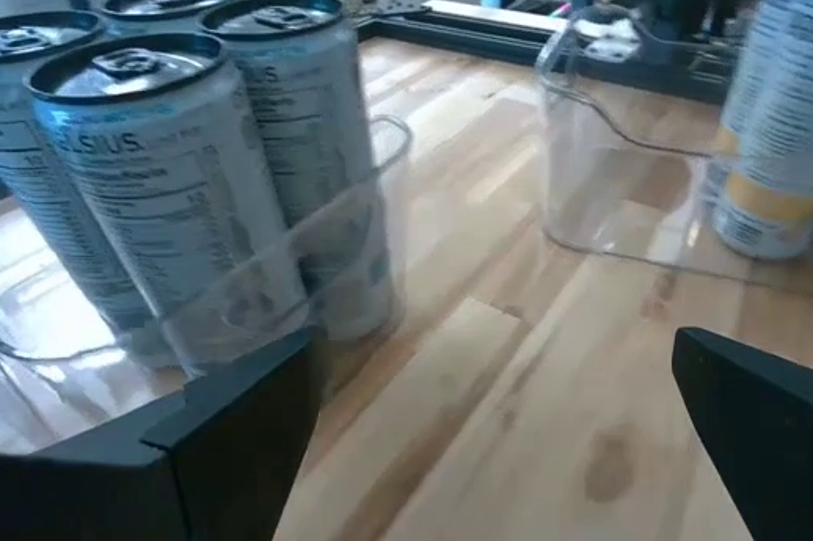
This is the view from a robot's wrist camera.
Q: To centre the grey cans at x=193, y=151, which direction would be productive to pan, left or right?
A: left
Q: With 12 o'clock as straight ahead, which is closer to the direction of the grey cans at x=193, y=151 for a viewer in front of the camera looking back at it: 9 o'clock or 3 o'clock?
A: 3 o'clock
